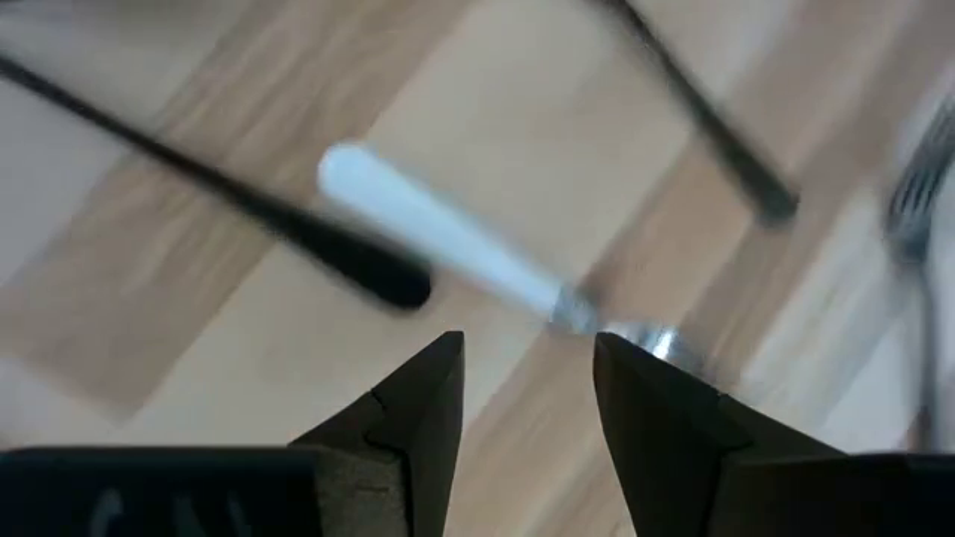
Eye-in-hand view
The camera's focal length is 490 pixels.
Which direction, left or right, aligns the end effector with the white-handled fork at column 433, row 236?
Left.
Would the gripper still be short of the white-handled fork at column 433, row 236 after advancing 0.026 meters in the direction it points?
Yes.
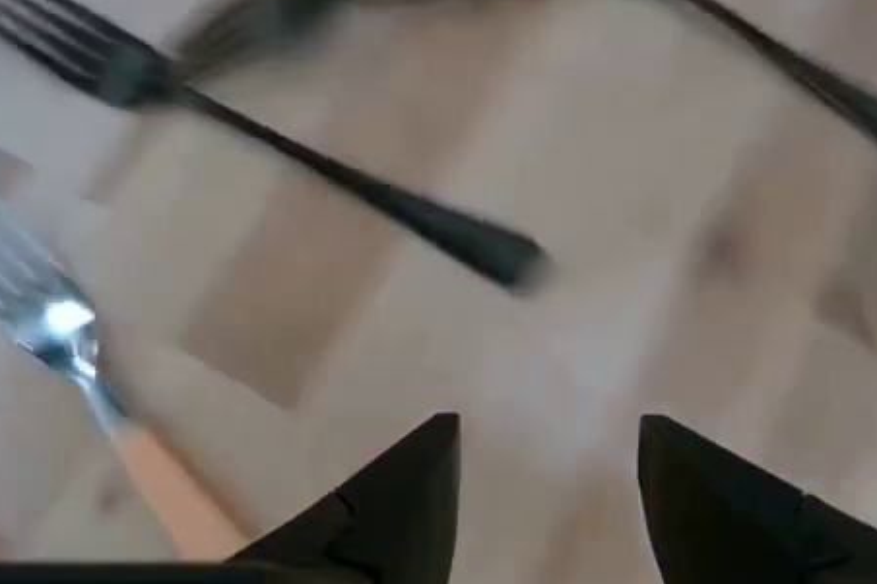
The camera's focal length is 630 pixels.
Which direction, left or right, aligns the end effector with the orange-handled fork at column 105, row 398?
Left.
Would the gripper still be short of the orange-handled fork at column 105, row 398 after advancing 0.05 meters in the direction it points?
Yes.
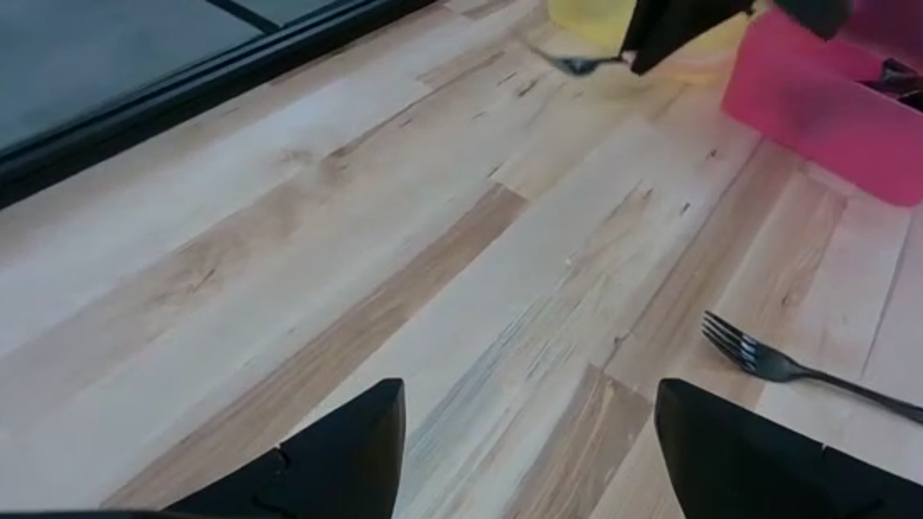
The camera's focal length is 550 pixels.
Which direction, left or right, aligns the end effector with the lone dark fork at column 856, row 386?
Right.
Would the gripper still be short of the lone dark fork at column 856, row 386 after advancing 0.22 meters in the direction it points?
No.
